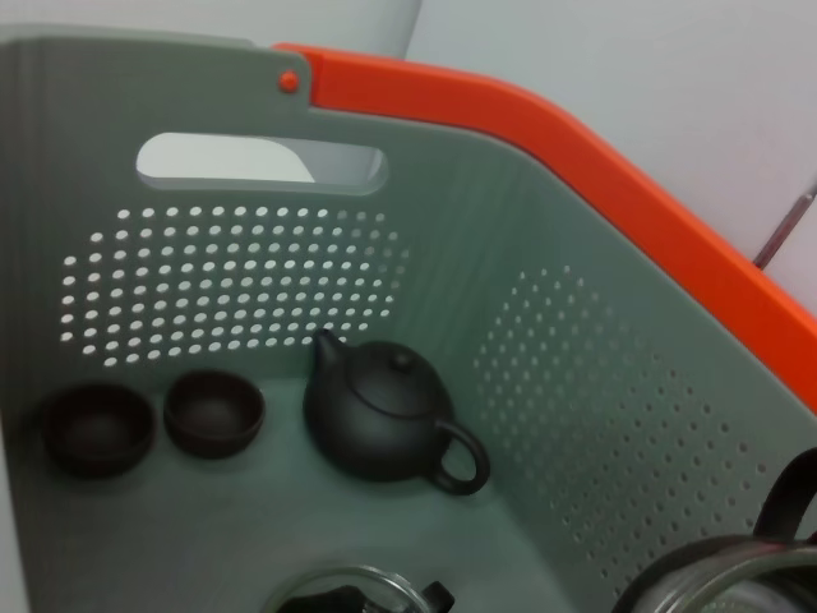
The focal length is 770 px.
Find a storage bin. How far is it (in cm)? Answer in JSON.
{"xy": [628, 369], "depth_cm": 34.1}
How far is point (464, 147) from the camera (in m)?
0.37
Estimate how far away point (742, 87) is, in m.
0.39
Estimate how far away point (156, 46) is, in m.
0.28
